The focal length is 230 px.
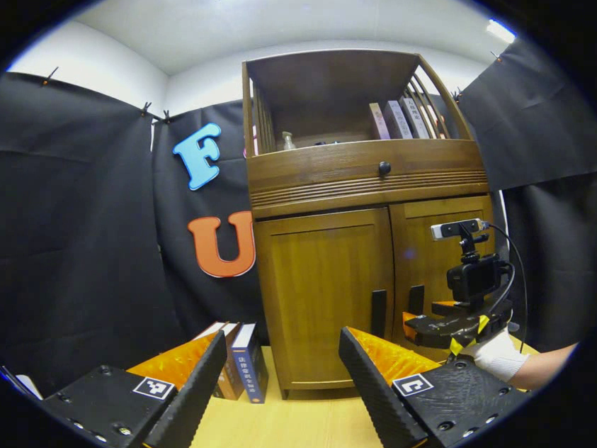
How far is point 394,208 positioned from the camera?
0.42m

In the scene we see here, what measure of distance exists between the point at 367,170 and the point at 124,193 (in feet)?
2.82

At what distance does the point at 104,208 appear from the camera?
1.963 ft

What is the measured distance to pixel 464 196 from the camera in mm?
406

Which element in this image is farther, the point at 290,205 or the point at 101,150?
the point at 101,150

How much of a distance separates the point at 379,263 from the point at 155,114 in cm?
130.6

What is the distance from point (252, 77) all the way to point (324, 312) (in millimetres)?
770

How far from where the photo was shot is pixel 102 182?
59.4 centimetres

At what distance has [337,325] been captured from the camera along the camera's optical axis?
42.6 centimetres

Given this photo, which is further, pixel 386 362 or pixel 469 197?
pixel 469 197

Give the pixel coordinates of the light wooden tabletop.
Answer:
(289, 436)

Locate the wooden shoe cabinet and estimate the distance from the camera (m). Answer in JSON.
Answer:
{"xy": [363, 181], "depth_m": 0.427}

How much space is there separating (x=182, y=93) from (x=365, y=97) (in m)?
1.33

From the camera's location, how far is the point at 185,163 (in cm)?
92.9

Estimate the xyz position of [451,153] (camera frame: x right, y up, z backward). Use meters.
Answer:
(0.349, 0.184, -0.407)

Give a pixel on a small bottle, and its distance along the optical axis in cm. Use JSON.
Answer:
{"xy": [287, 142], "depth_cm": 77.6}

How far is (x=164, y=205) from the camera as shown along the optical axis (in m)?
0.89

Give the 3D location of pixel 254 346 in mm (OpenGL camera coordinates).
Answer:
(-112, -367, -512)

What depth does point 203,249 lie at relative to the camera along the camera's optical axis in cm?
90.6
